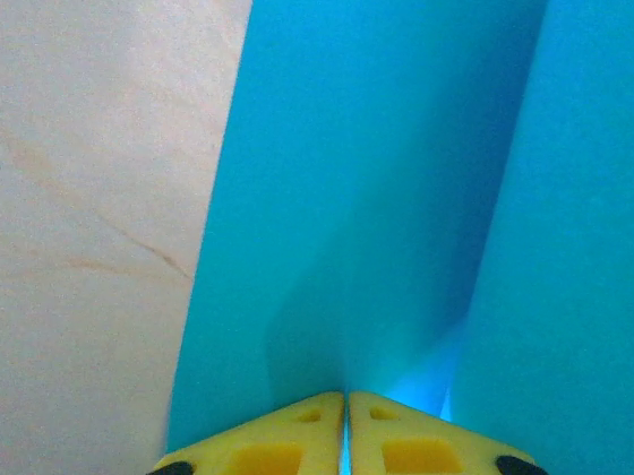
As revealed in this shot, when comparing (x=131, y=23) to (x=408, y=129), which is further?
(x=408, y=129)

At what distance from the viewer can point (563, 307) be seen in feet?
0.207

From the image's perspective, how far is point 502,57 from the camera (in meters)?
0.075

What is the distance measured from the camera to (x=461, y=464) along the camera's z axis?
6.1 centimetres

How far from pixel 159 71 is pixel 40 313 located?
0.032 metres

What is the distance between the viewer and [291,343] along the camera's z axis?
76 mm

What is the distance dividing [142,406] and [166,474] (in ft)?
0.037

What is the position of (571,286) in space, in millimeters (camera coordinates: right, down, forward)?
(36, 7, 62)

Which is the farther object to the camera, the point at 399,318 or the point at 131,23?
the point at 399,318

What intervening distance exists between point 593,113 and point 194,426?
0.252 feet

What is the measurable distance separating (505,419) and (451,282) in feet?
0.098

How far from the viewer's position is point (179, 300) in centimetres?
6.4

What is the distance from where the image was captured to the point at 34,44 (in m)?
0.046

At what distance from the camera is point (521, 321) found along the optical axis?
0.236 feet

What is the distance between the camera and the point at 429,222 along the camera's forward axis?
0.271 feet

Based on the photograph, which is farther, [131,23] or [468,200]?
[468,200]

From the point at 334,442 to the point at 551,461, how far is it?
32mm

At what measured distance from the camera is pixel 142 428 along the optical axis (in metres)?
0.068

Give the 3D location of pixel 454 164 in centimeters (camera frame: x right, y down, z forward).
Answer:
(2.5, -1.3, 8.0)

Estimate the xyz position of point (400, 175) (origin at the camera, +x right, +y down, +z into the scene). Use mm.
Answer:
(14, -10, 75)
